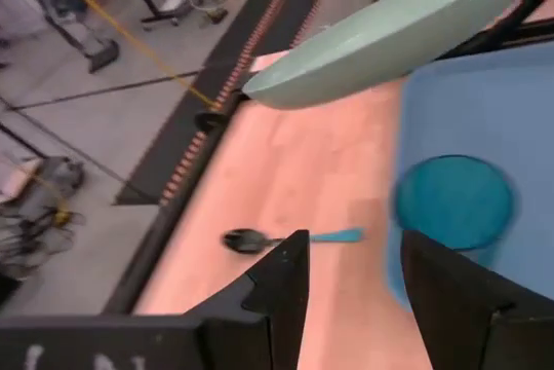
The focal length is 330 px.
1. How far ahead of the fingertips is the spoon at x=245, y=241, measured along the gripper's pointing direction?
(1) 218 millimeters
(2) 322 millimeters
2
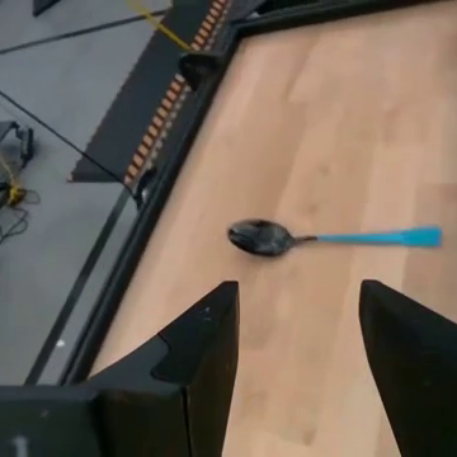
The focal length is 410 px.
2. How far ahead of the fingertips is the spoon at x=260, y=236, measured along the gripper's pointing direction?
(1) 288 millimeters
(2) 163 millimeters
1
